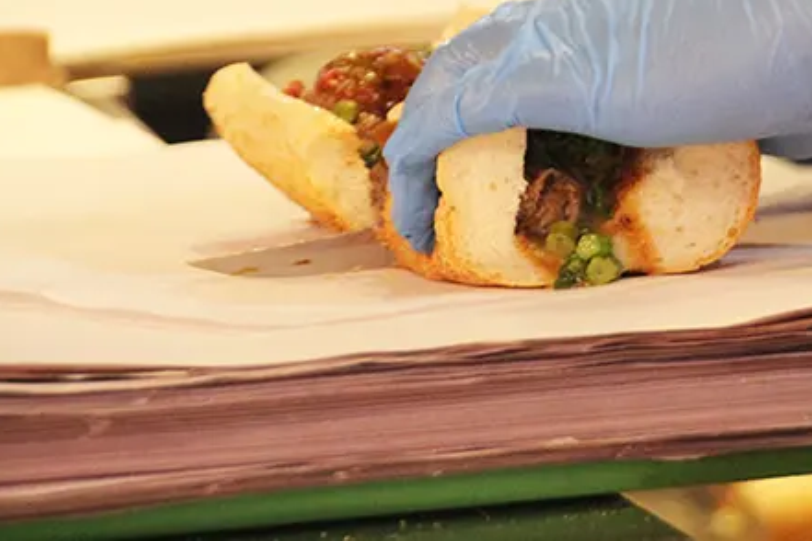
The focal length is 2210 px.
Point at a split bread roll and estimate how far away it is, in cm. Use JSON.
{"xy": [492, 190], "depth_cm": 62.6}
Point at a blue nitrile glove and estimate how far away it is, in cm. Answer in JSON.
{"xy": [672, 57], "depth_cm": 65.0}
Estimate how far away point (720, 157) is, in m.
0.66
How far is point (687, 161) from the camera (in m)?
0.65
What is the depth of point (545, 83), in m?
0.64
